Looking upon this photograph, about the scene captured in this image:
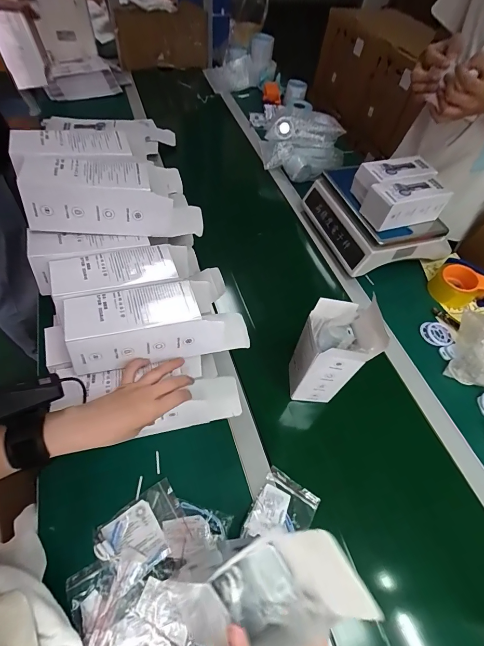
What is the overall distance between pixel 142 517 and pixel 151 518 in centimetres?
1.3

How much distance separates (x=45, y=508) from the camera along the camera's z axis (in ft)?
1.504

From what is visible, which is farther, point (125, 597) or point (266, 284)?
point (266, 284)

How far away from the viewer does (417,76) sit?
62.3 centimetres

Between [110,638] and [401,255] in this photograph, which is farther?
[401,255]

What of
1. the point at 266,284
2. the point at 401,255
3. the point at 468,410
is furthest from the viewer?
the point at 266,284

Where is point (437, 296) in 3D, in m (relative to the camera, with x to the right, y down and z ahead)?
(0.457, -0.061, 0.760)

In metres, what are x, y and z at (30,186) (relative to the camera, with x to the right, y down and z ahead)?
(-0.272, -0.176, 0.419)

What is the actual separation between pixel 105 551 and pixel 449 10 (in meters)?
1.209

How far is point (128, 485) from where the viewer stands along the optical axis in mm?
506

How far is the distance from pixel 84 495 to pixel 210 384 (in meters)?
0.244

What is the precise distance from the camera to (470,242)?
0.851 m

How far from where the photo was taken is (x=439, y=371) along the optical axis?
25.46 inches

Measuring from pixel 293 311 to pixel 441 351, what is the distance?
0.458 meters

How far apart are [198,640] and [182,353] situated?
34.7cm

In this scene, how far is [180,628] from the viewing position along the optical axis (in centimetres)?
39.7

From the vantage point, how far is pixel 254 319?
1.085 meters

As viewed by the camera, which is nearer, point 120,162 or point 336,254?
point 120,162

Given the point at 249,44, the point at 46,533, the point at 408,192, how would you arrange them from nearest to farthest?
1. the point at 46,533
2. the point at 408,192
3. the point at 249,44

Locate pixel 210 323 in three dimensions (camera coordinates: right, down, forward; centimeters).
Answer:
(-4.3, 0.1, 43.5)

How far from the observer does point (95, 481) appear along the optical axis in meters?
0.491

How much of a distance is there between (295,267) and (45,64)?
2.412 ft

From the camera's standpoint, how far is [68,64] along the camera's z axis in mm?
1112
